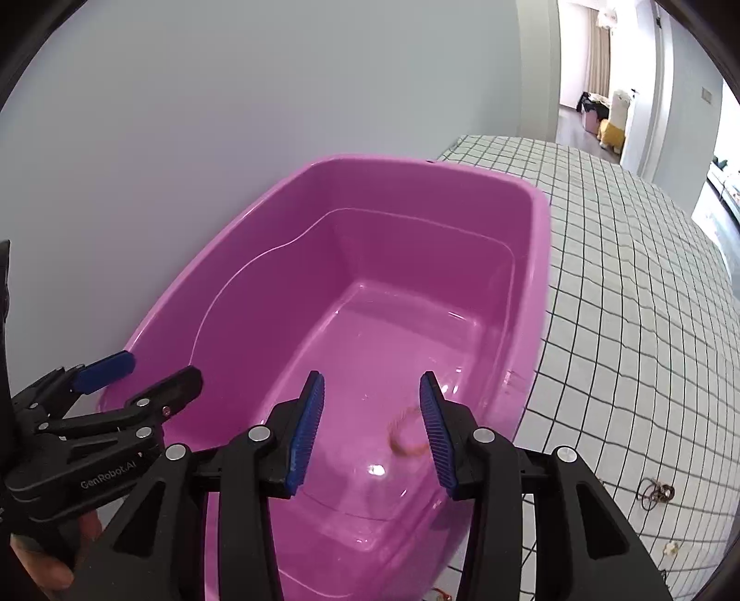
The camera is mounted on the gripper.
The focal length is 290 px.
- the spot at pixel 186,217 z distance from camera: 223 millimeters
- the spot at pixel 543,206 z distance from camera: 185 millimeters
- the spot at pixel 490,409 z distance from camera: 113 millimeters
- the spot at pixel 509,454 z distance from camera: 67 millimeters
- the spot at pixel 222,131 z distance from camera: 209 millimeters
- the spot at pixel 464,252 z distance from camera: 280 millimeters
